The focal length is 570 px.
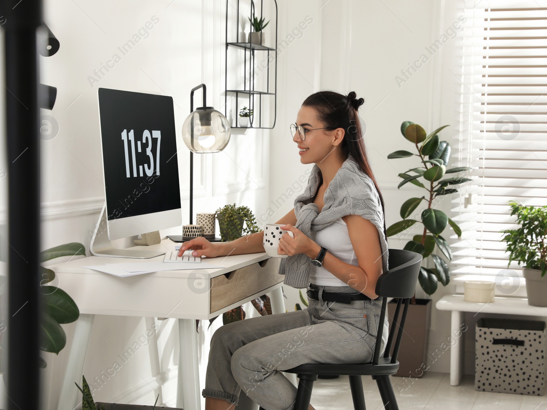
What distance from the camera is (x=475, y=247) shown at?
3475mm

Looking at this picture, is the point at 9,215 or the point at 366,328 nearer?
the point at 9,215

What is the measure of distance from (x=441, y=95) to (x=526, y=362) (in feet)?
5.31

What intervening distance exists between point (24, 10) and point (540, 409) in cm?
317

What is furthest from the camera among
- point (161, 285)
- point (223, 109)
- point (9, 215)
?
point (223, 109)

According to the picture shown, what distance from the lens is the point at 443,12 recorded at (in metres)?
3.45

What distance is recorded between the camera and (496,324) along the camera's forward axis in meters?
3.27

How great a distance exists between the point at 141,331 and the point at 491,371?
1.95 m

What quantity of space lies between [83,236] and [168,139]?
0.46 m

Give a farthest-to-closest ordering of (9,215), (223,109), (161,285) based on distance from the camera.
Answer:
(223,109) → (161,285) → (9,215)

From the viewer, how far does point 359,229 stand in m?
1.64

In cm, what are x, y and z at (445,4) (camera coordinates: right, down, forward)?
(105, -123, 346)

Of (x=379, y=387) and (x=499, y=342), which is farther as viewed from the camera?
(x=499, y=342)

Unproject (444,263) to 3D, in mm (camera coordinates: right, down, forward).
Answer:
(1002, 341, 3330)

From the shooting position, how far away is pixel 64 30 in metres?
1.75

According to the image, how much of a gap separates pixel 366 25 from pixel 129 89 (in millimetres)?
1998

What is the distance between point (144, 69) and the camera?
2.21 m

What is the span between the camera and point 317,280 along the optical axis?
1.75 meters

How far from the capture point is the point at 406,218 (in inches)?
138

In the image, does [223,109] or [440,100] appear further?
[440,100]

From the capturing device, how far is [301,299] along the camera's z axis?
3.39m

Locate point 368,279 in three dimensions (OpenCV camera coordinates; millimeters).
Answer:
(270, 212, 1623)

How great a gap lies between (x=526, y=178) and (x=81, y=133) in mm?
2622
